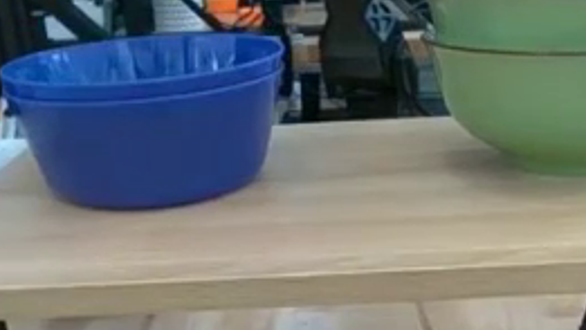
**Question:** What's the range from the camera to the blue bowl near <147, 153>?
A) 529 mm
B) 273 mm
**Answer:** B)

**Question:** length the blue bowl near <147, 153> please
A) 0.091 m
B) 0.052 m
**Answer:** A)

